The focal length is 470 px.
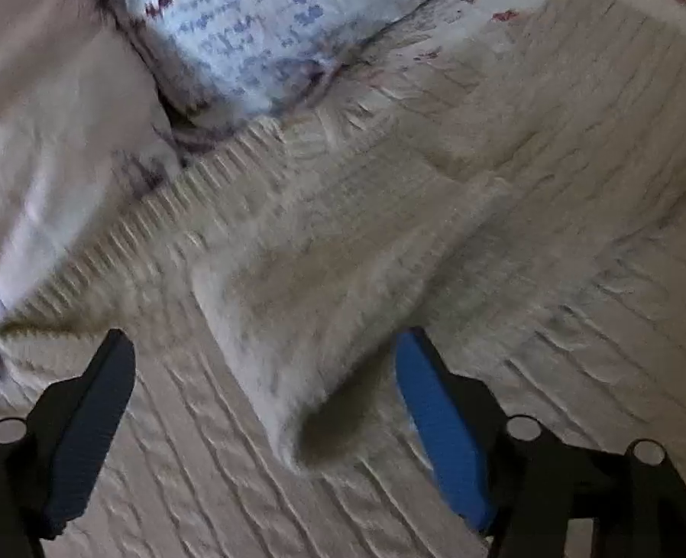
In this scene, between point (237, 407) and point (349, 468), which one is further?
point (237, 407)

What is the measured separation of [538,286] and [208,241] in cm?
16.0

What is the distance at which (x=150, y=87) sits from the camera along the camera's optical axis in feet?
0.77

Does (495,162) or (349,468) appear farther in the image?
(495,162)

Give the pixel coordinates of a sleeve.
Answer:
[315, 326]

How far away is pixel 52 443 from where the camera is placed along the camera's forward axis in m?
0.07

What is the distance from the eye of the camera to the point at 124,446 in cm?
18.0

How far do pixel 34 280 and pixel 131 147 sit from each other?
8.8cm

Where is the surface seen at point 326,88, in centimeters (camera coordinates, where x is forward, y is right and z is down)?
(28.0, -0.8, -12.0)

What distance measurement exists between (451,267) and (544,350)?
0.05 meters

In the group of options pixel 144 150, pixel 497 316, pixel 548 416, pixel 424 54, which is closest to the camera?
pixel 548 416

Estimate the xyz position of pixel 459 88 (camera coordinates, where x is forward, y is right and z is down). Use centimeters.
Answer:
(22.7, 6.4, -9.7)

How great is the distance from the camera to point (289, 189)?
0.22 m

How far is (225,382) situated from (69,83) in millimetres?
170

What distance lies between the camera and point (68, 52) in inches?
7.70

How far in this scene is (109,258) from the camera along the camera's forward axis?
22.5 centimetres

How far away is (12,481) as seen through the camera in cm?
5.9

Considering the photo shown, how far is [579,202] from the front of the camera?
166 mm
